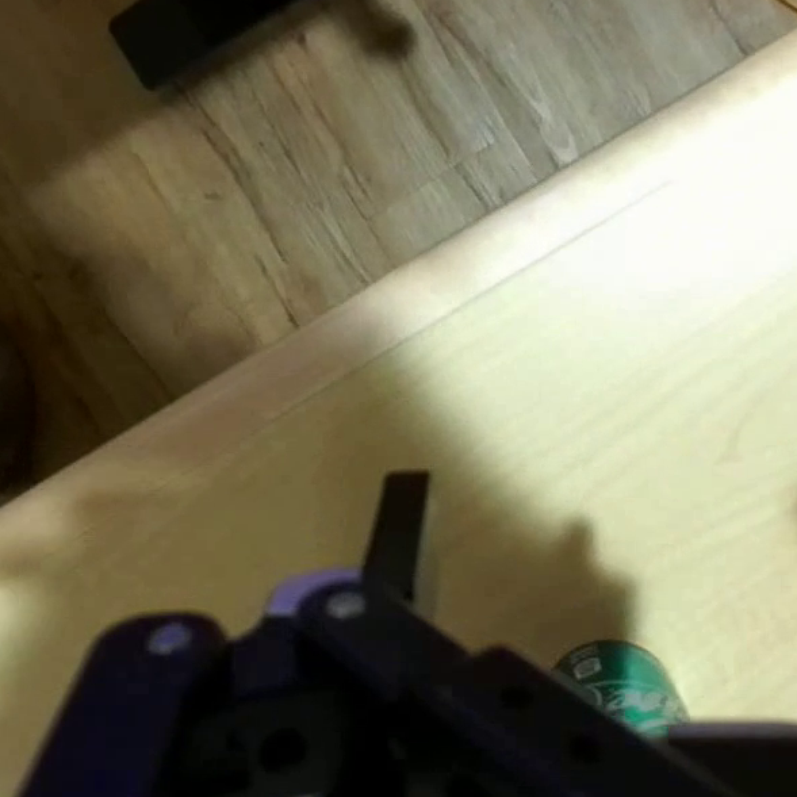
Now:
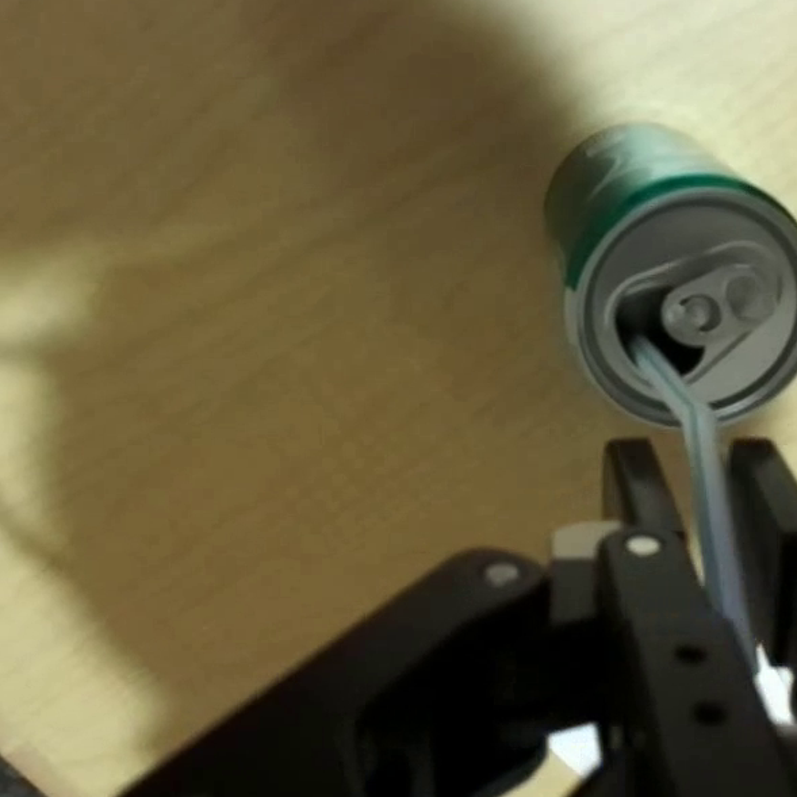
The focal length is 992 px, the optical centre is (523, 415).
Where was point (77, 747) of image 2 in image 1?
out of view
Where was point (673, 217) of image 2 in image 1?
hidden
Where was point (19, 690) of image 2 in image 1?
out of view
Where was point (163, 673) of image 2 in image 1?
out of view
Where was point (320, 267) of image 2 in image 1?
hidden
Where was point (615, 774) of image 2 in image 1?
on the gripper
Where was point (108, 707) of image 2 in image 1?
out of view
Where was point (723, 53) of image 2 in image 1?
[669, 591]
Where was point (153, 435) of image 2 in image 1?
out of view
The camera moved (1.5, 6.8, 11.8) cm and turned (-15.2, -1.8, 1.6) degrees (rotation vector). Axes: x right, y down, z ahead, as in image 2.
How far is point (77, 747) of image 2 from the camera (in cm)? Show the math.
Same point in image 1: out of view, so can't triangulate
Depth ≈ 38.0 cm
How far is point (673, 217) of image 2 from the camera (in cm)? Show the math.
Same point in image 1: hidden, so can't triangulate
Depth ≈ 20.6 cm
